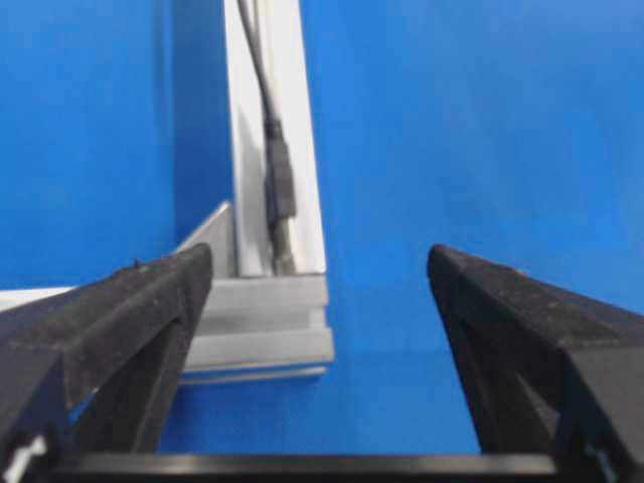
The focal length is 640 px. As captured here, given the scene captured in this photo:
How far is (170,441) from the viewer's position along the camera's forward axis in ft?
0.72

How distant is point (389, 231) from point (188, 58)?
0.12 metres

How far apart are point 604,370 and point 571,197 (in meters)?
0.22

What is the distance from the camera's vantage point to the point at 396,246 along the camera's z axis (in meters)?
0.26

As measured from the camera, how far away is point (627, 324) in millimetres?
92

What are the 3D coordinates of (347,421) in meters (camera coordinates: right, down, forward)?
(0.013, 0.066, 0.231)

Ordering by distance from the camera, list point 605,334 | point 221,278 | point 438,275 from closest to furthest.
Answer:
point 605,334
point 438,275
point 221,278

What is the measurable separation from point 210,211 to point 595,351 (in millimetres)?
189

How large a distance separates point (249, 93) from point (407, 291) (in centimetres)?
9.9

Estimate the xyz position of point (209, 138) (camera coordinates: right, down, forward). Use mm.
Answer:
(-42, -41, 266)

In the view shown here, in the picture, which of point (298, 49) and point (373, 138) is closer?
point (298, 49)

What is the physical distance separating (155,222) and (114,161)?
32 millimetres

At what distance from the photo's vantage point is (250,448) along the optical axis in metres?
0.22

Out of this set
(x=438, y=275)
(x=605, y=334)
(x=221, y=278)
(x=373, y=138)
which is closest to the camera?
(x=605, y=334)

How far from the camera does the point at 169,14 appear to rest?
0.29 m

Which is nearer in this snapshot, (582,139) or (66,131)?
(66,131)

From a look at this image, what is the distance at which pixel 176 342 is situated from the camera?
0.14 metres

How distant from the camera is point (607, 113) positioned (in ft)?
1.00

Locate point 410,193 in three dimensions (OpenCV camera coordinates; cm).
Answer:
(4.2, -1.8, 27.1)

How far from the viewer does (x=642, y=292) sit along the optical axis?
10.62 inches

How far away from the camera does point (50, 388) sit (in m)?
0.08

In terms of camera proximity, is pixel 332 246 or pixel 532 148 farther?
pixel 532 148

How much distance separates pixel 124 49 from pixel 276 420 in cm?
16.9
